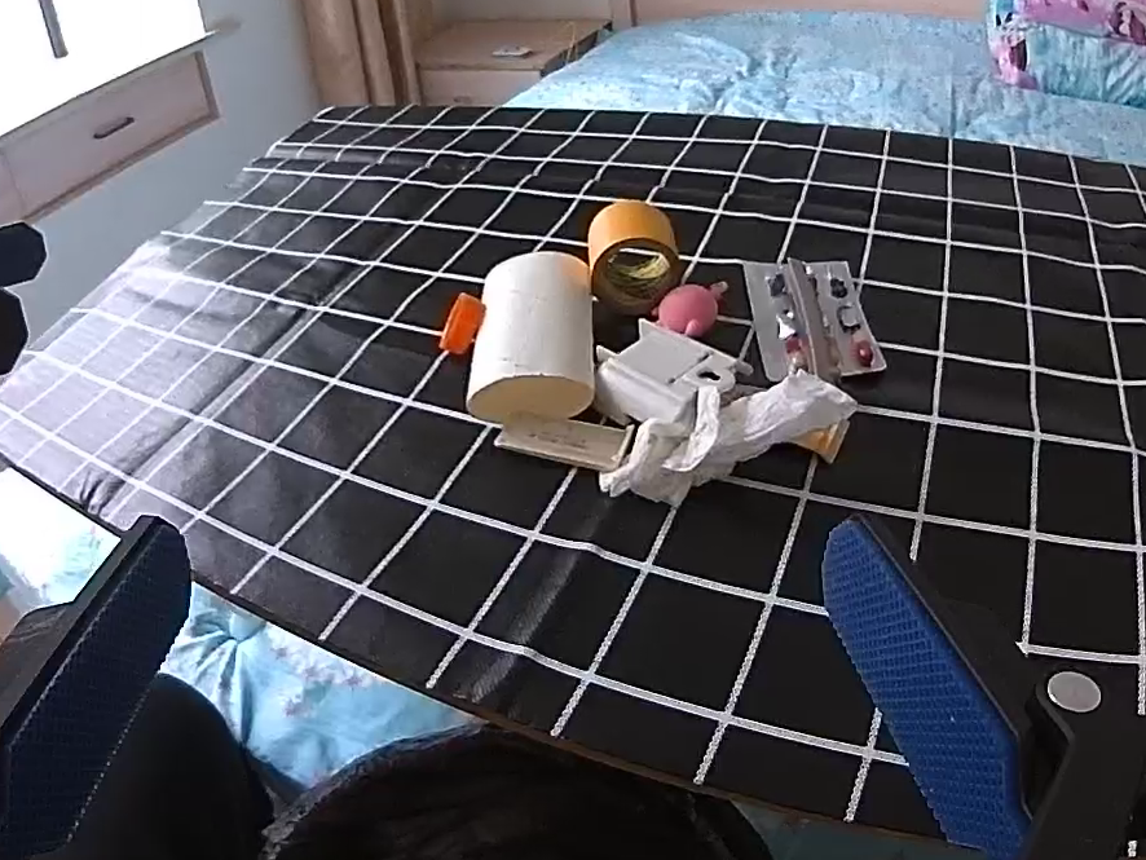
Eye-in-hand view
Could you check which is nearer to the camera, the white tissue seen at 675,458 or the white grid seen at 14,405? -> The white tissue.
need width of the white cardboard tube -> 2.1 in.
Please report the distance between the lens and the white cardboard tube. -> 13.6 in.
